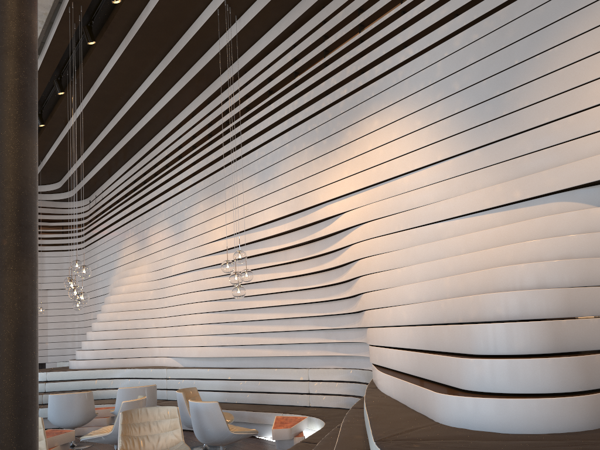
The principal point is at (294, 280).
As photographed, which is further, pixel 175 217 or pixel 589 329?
pixel 175 217

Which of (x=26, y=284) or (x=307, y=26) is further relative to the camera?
(x=307, y=26)

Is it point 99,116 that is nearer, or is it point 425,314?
point 425,314

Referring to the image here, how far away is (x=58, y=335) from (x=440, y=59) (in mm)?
13166

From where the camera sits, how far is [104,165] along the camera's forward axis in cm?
1181

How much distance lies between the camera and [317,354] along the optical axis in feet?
23.2

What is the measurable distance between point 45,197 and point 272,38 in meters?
10.2

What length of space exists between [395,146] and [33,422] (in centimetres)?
388

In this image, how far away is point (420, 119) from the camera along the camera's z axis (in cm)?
477

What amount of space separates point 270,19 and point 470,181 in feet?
12.5

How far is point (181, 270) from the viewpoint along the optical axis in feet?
29.2

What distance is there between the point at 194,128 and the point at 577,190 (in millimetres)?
6677

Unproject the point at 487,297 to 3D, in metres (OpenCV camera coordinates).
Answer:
(1.18, 0.10, 3.17)

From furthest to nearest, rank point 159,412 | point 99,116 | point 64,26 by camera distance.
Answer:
point 99,116, point 64,26, point 159,412

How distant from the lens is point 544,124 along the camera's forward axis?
12.7 ft

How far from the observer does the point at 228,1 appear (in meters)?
6.48

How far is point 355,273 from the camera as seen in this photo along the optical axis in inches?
219

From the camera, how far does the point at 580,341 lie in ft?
8.97

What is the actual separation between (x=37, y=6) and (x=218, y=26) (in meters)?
4.45

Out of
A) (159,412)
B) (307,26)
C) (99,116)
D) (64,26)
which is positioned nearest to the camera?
(159,412)

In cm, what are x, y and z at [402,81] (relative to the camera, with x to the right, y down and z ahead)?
(104, -191, 495)

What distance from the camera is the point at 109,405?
8.68m

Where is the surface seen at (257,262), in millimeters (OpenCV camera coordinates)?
(-515, -256, 7297)
